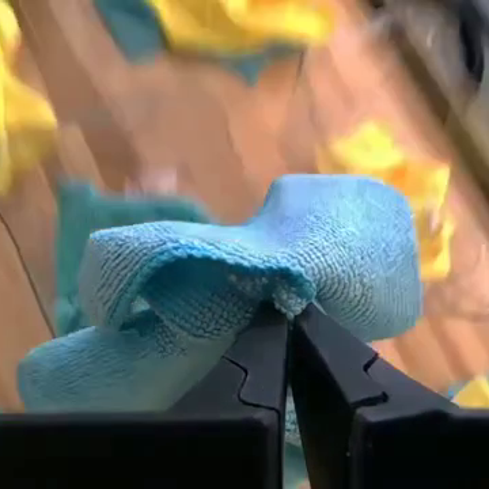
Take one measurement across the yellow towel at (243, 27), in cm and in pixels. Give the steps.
Real size ≈ 17.2 cm
Endpoints: (163, 27), (333, 27)
Apparent size = 333 - 163 = 170 px
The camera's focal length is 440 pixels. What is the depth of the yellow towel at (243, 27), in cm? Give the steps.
Distance = focal length · real size / apparent size = 440 · 17.2 / 170 = 44.5 cm
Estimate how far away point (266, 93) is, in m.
0.463
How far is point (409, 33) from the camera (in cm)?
52.6
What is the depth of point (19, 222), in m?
0.376
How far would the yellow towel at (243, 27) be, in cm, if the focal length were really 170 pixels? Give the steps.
Distance = focal length · real size / apparent size = 170 · 17.2 / 170 = 17.2 cm
